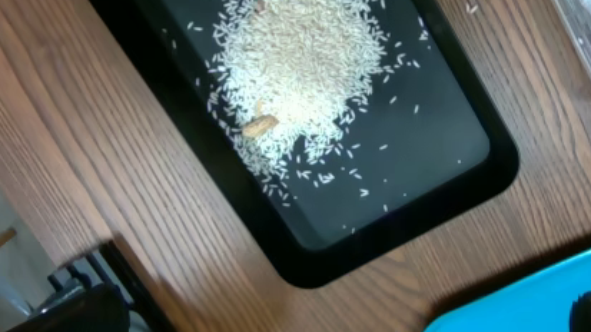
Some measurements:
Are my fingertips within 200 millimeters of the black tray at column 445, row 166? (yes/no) No.
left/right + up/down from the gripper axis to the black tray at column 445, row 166 70 millimeters right, then 94 millimeters down.
